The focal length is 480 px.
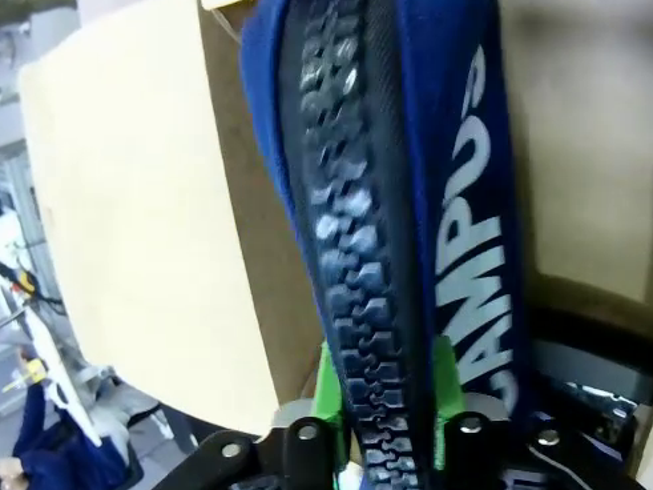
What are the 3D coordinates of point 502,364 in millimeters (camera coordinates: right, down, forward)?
(68, 46, 176)

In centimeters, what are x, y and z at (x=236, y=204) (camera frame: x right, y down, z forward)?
(-4.1, -1.8, 21.5)

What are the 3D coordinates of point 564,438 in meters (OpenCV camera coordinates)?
(0.052, 0.043, 0.092)

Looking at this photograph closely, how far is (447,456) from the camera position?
0.095 m

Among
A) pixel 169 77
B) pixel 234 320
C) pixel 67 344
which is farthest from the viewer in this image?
pixel 67 344

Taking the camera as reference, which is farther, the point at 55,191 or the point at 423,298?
the point at 55,191

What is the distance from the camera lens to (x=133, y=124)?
22.5 cm

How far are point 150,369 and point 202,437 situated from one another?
169.6 centimetres

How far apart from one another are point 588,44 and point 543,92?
0.097 ft

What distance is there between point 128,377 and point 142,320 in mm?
67

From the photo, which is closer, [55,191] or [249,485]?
[249,485]

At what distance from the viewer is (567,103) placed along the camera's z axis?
0.180 meters

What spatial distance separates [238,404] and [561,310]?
0.184 meters

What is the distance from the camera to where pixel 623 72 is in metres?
0.158

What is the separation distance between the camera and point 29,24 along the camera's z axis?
8.266 ft

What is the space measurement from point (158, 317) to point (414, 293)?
0.217 meters

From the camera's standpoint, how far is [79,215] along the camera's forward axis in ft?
0.936

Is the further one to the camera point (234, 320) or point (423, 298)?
point (234, 320)

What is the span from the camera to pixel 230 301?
0.778 feet

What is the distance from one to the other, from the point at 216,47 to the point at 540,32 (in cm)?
13.5

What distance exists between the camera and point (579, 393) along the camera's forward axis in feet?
0.666

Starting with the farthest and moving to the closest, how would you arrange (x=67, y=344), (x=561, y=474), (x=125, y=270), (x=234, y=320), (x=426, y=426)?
(x=67, y=344), (x=125, y=270), (x=234, y=320), (x=426, y=426), (x=561, y=474)

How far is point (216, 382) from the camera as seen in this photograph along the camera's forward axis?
27.0 centimetres
